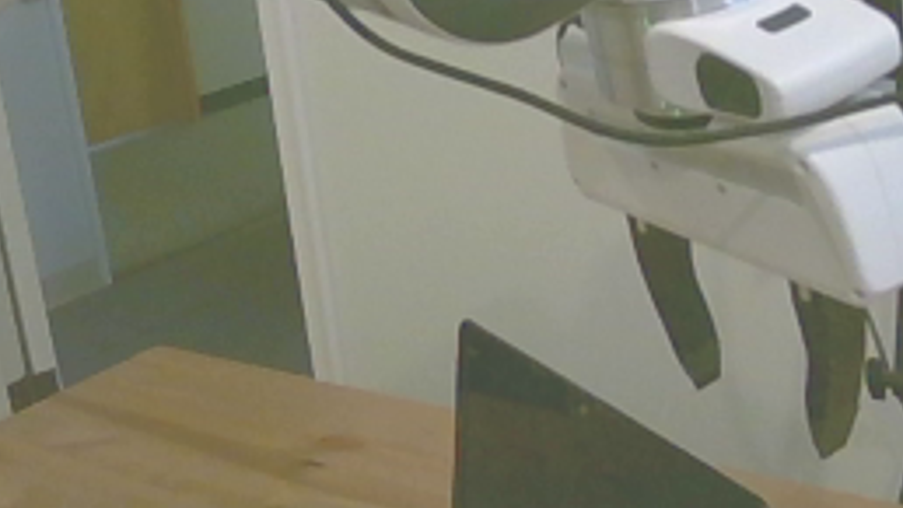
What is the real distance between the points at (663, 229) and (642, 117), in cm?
8.3
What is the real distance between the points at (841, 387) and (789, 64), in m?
0.165
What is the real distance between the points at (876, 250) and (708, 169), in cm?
8.7
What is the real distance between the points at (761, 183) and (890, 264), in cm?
6.1
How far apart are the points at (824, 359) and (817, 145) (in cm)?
11.6
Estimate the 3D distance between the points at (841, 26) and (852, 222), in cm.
7.4
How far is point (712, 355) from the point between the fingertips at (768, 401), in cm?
4.1
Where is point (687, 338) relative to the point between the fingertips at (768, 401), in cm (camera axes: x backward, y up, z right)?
-2.2, 2.7, -3.3
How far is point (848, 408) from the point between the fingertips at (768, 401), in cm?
5.2
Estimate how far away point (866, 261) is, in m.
0.517
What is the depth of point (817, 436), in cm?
60.8
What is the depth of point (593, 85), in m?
0.635
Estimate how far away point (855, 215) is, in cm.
51.1
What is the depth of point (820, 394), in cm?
59.2
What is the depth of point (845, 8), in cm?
53.0
